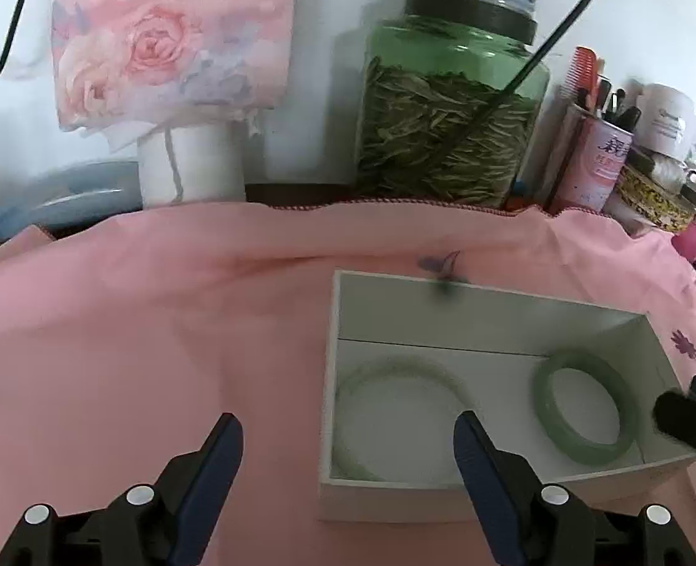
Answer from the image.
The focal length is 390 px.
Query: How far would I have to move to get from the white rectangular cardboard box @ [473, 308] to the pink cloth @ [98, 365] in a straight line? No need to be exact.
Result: About 191 mm
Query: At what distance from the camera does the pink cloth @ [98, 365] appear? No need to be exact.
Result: About 163 mm
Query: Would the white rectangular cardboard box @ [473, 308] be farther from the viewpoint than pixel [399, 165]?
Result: Nope
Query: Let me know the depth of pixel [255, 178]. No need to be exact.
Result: About 316 mm
